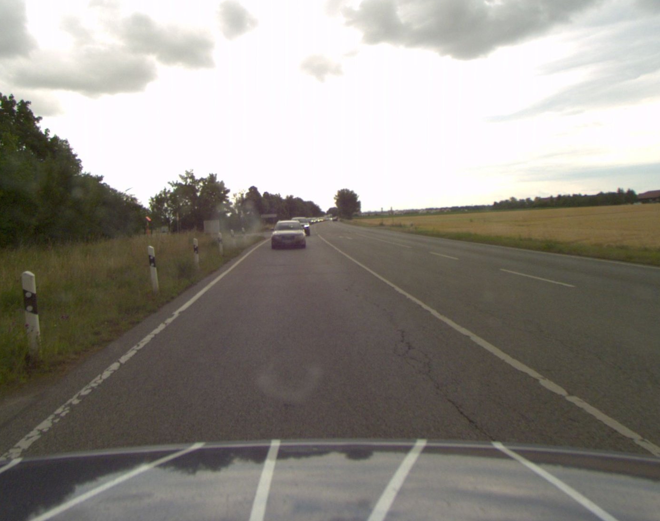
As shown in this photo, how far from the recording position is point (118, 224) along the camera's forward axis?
30872mm

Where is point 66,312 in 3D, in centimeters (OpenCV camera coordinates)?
(-500, 99, 767)

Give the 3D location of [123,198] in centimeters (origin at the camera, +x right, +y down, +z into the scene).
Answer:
(-1538, -454, 2990)

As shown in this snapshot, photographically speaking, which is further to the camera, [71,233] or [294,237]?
[71,233]

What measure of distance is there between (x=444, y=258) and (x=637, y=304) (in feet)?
28.0

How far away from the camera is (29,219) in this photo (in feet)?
68.7

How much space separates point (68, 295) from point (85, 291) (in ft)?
2.71

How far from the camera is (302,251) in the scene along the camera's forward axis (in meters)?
20.8

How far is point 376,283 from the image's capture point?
1090cm

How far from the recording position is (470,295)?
30.4 feet

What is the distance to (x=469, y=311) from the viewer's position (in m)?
7.83

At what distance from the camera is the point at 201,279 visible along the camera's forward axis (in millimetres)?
11546

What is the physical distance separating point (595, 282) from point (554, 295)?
2.26 meters

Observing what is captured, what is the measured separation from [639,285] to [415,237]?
20.9 meters

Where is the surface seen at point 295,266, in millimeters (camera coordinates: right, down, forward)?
(-1269, 187, 14818)

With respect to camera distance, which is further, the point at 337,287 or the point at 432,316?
the point at 337,287

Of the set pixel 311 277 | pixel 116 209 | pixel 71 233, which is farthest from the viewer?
pixel 116 209

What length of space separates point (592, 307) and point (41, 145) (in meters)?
35.6

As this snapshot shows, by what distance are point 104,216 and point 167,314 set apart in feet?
77.7

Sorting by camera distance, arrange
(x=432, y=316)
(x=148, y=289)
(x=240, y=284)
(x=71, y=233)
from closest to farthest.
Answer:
(x=432, y=316) → (x=148, y=289) → (x=240, y=284) → (x=71, y=233)

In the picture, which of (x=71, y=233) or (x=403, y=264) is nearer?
(x=403, y=264)

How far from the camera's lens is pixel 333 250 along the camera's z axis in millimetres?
21287

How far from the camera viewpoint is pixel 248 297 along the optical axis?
30.1 feet
